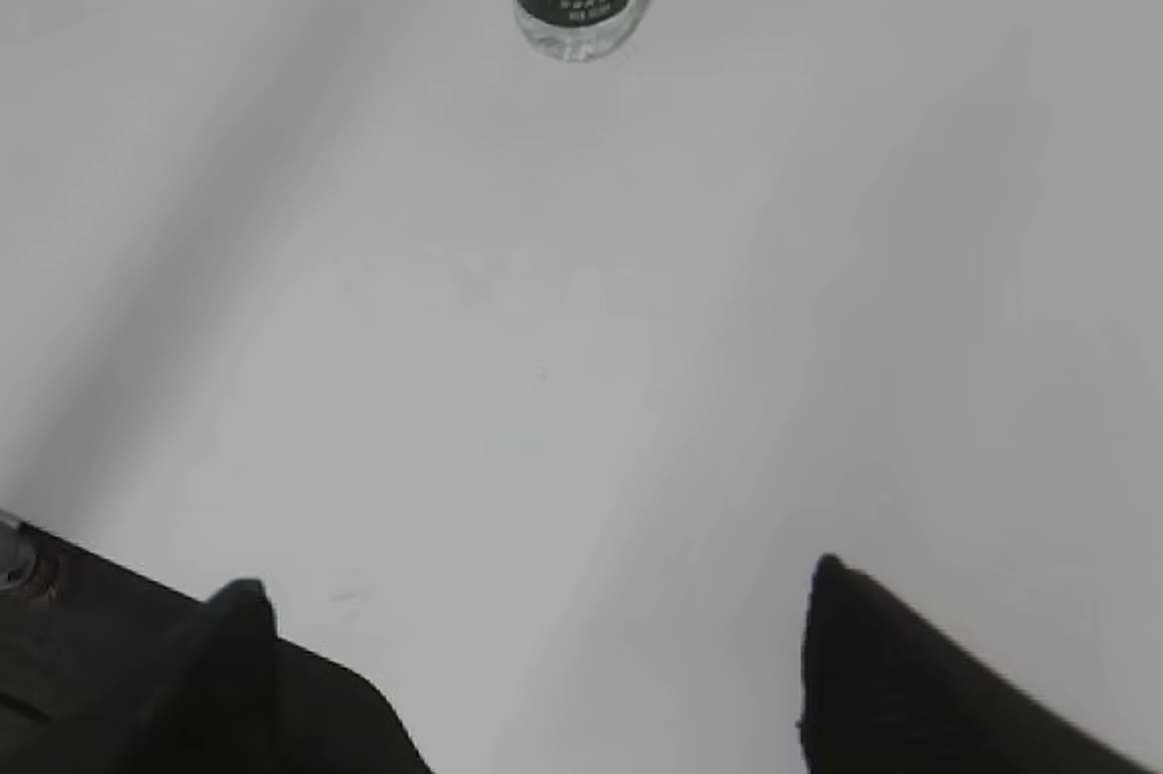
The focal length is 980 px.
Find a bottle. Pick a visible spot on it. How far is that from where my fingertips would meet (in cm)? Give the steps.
Where the fingertips would meet: pixel (540, 628), depth ≈ 12.1 cm
Bottle: pixel (574, 17), depth ≈ 46.6 cm
Ahead = object depth - fingertip depth = 46.6 - 12.1 = 34.5 cm
Right of the fingertips ≈ 1.3 cm
Down from the fingertips ≈ -21.6 cm
Total distance = √(ahead² + right² + down²) = √(34.5² + 1.3² + (-21.6)²) = 40.7 cm
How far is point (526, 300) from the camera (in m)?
0.444
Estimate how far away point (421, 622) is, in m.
0.395
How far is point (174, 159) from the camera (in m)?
0.479
